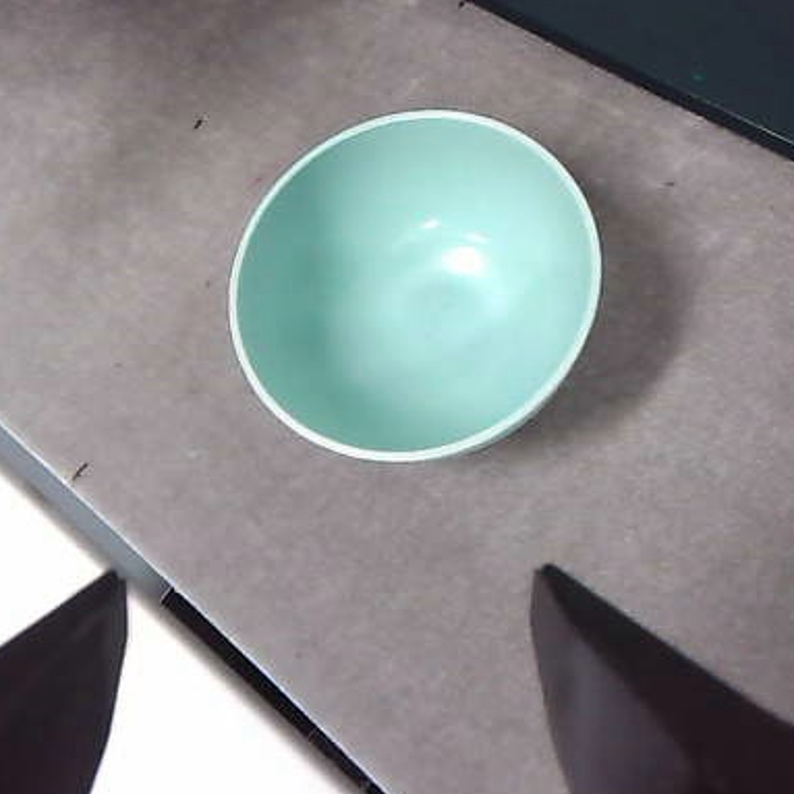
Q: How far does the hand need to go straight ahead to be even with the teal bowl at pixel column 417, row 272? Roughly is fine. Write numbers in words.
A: twenty-four centimetres
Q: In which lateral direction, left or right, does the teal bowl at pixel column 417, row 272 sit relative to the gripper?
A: right
